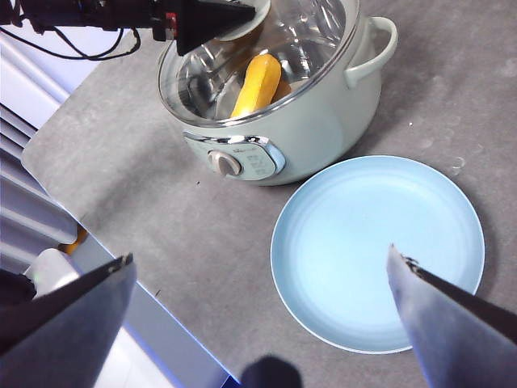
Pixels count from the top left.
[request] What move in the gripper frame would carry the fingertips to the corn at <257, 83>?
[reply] left by 0.9 centimeters / up by 3.6 centimeters / forward by 34.7 centimeters
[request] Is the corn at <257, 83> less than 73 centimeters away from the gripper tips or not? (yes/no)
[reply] yes
